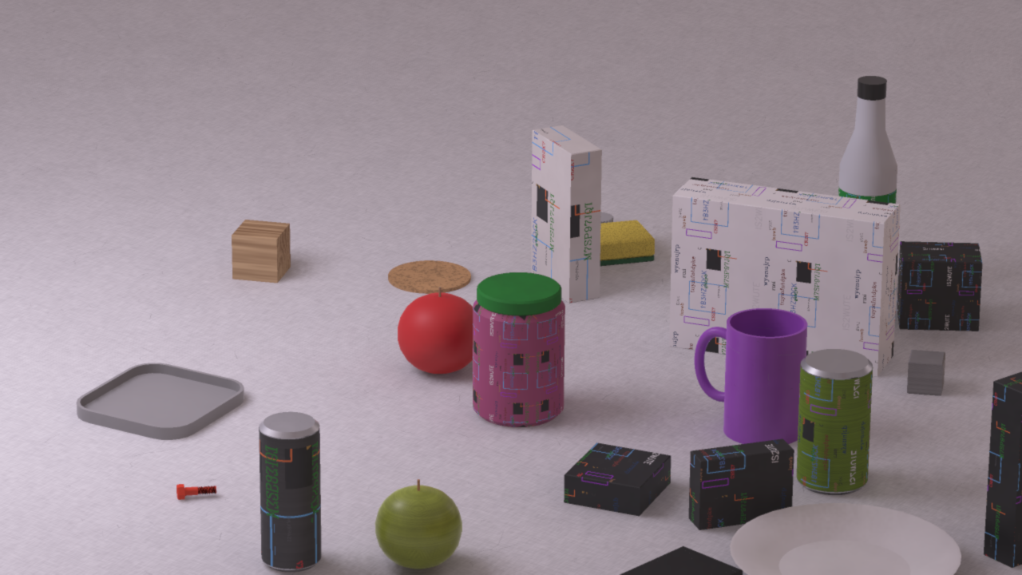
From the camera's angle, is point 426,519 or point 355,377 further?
point 355,377

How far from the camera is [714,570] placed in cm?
321.3

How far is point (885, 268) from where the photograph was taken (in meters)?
3.68

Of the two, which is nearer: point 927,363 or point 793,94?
point 927,363

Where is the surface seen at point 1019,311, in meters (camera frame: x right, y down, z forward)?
(0.527, 0.024, 3.879)

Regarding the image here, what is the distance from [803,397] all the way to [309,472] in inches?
18.90

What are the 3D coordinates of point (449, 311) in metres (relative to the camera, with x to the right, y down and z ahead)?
(-0.061, 0.023, 3.674)

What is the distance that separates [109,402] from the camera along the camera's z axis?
3.63 m

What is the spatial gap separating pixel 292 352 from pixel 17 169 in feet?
2.11

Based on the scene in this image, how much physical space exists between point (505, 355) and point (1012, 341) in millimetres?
569

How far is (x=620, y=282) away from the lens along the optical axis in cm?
394.8

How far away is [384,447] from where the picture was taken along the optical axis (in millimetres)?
3540

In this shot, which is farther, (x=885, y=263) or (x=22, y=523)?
(x=885, y=263)

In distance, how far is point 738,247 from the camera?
3.72 metres

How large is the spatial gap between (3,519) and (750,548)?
67.6cm

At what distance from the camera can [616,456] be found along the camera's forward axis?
3.45 meters

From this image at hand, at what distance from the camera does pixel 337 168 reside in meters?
4.28
